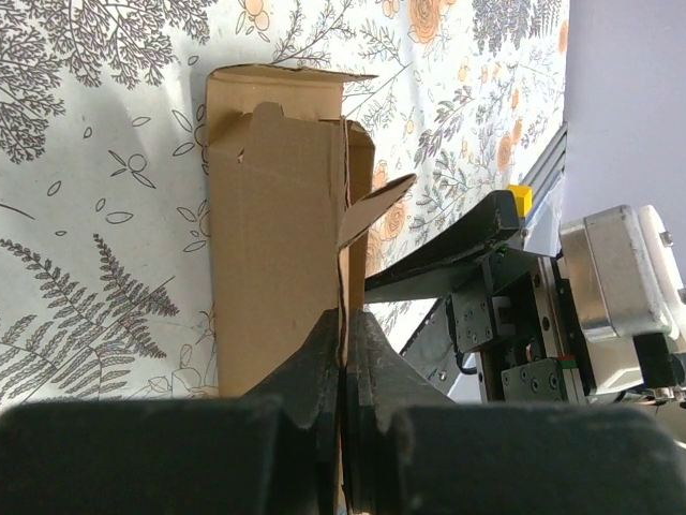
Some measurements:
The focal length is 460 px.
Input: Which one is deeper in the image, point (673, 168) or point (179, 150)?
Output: point (673, 168)
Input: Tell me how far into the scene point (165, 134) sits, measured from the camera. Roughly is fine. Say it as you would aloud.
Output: eighteen centimetres
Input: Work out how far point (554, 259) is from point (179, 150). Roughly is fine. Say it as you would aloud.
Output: seventeen centimetres
